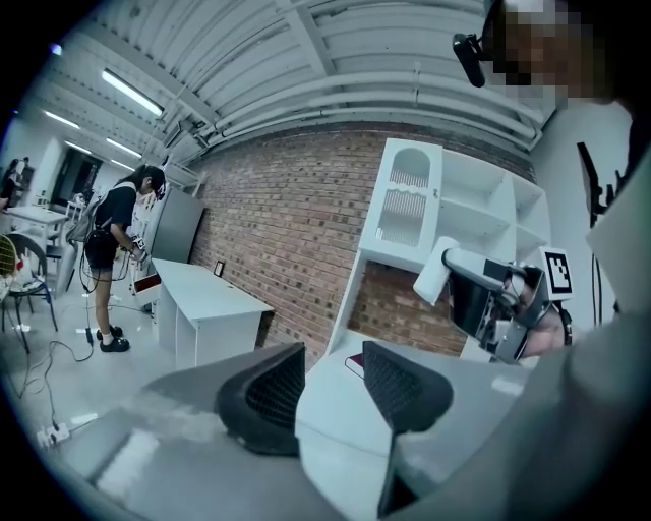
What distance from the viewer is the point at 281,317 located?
1066 millimetres

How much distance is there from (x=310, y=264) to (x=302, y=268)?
68 millimetres

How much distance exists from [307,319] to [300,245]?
0.516 m

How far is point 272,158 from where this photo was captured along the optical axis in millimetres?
1353

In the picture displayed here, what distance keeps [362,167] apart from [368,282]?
2.726 feet

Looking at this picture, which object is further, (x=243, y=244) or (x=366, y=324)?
(x=243, y=244)

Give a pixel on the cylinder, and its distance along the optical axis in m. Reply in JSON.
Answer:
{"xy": [436, 274], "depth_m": 0.171}

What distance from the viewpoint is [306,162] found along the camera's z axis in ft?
3.895

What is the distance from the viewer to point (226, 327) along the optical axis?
726mm

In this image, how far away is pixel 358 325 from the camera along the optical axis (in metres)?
0.889

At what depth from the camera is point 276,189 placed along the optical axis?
4.106 feet

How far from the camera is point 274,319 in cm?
108.5

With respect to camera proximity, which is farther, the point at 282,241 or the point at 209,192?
the point at 209,192

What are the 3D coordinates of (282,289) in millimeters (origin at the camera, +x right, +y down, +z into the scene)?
(-337, 192, 1094)

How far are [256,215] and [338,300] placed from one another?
1035mm

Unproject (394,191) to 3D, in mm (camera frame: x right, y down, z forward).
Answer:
(294, -320, 619)

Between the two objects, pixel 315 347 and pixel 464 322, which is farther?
pixel 315 347

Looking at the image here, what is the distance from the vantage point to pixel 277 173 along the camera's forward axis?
1283mm
